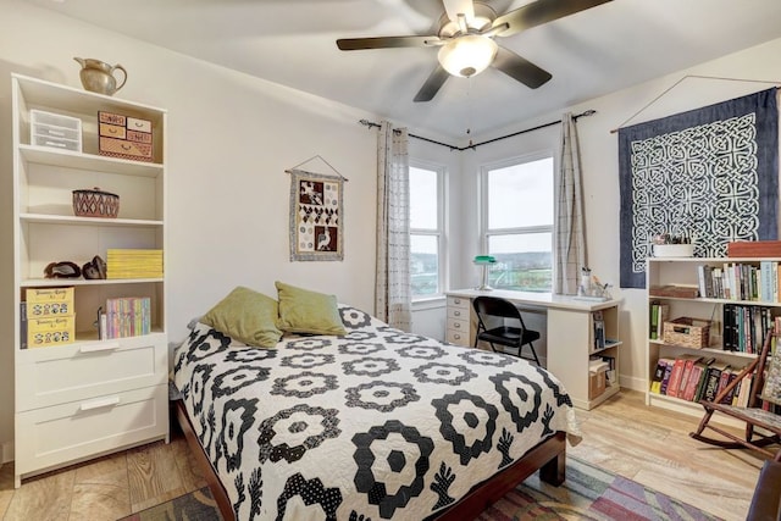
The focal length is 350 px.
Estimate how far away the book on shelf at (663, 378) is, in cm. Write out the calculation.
Endpoints: (666, 358), (657, 394)
Physical size ≈ 28.6 cm
Size in pixels = √((666 - 657)² + (394 - 358)²) = 37 px
Distance = focal length × physical size / size in pixels = 350 × 28.6 / 37 = 270.5 cm
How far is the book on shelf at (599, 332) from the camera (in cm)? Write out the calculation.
Endpoints: (598, 311), (600, 348)
Physical size ≈ 31.0 cm
Size in pixels = √((600 - 598)² + (348 - 311)²) = 37 px
Distance = focal length × physical size / size in pixels = 350 × 31.0 / 37 = 293.2 cm
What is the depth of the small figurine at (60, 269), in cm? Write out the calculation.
Endpoints: (44, 269), (81, 269)
Physical size ≈ 21.3 cm
Size in pixels = 81 - 44 = 37 px
Distance = focal length × physical size / size in pixels = 350 × 21.3 / 37 = 201.5 cm
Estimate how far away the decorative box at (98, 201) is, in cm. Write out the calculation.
Endpoints: (71, 201), (119, 203)
Physical size ≈ 26.9 cm
Size in pixels = √((119 - 71)² + (203 - 201)²) = 48 px
Distance = focal length × physical size / size in pixels = 350 × 26.9 / 48 = 196.1 cm
